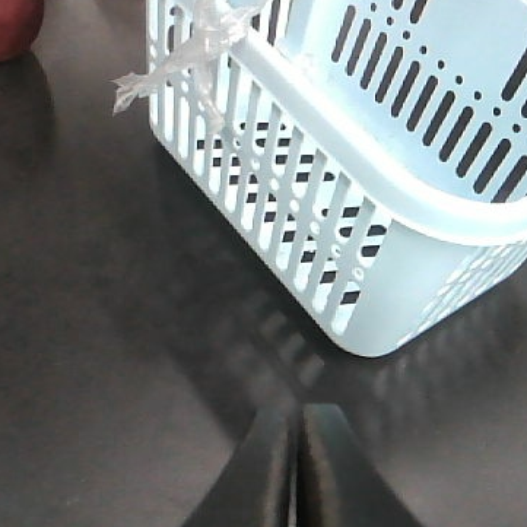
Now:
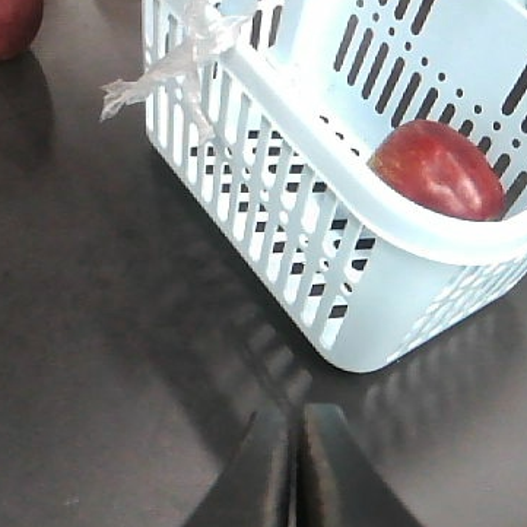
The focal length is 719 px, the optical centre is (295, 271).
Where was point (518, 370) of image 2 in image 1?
[525, 351]
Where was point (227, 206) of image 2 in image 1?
[234, 198]
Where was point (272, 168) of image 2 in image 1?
[281, 159]
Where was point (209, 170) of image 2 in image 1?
[216, 162]
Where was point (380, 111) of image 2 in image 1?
[379, 100]
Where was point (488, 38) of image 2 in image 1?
[486, 25]
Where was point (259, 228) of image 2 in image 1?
[268, 218]
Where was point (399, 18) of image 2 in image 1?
[397, 7]
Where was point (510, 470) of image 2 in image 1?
[521, 449]
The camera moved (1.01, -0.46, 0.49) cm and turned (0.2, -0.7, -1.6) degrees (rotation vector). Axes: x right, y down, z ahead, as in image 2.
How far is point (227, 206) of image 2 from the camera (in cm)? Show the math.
In image 1: (234, 198)
Lens distortion: small
With the camera's turn undone = (234, 198) rotated by (-0.2, 0.7, 1.6) degrees = (245, 199)
Parallax in x = 245 - 227 = 18 px
Pixels from centre = 245 - 295 = -50 px
Depth = (focal length · move right - pixels from centre · move ahead) / parallax = (719 · 1.01 - (-50) · 0.49) / 18 = (726.19 - (-24.5)) / 18 = 750.69 / 18 = 41.7 cm
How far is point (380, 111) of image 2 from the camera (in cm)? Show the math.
In image 1: (379, 100)
Lens distortion: small
With the camera's turn undone = (379, 100) rotated by (-0.2, 0.7, 1.6) degrees = (393, 105)
Parallax in x = 393 - 380 = 13 px
Pixels from centre = 393 - 295 = 98 px
Depth = (focal length · move right - pixels from centre · move ahead) / parallax = (719 · 1.01 - 98 · 0.49) / 13 = (726.19 - 48.02) / 13 = 678.17 / 13 = 52.2 cm
